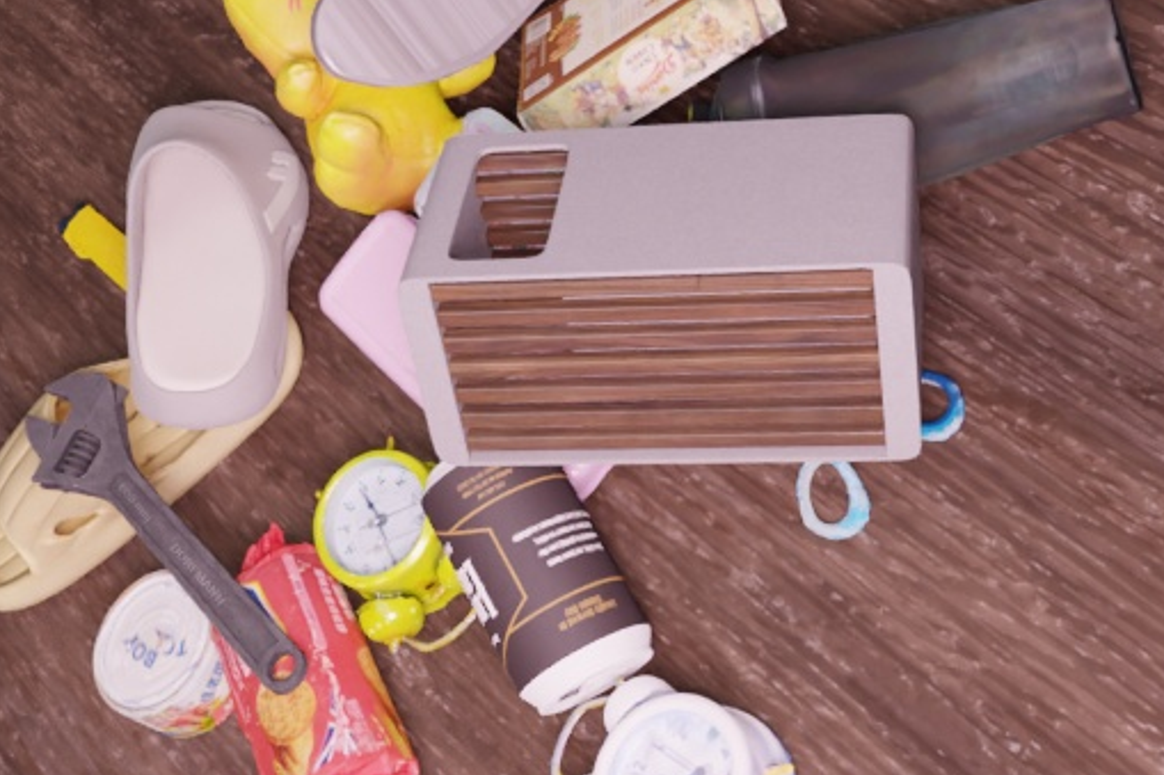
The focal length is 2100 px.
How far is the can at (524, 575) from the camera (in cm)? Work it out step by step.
Opposite edges: (457, 466), (584, 703)
True span across the line of sight ≈ 13.2 cm
Span in pixels = √((584 - 457)² + (703 - 466)²) = 269 px
Depth = focal length × true span / span in pixels = 2100 × 13.2 / 269 = 103.0 cm
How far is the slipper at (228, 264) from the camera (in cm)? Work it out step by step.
Opposite edges: (216, 100), (216, 429)
True span across the line of sight ≈ 19.1 cm
Span in pixels = 429 - 100 = 329 px
Depth = focal length × true span / span in pixels = 2100 × 19.1 / 329 = 121.9 cm
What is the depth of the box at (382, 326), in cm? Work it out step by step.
Opposite edges: (356, 237), (611, 470)
True span across the line of sight ≈ 18.5 cm
Span in pixels = √((611 - 356)² + (470 - 237)²) = 345 px
Depth = focal length × true span / span in pixels = 2100 × 18.5 / 345 = 112.6 cm
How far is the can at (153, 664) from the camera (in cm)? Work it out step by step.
Opposite edges: (164, 571), (165, 736)
True span across the line of sight ≈ 9.1 cm
Span in pixels = √((165 - 164)² + (736 - 571)²) = 165 px
Depth = focal length × true span / span in pixels = 2100 × 9.1 / 165 = 115.8 cm
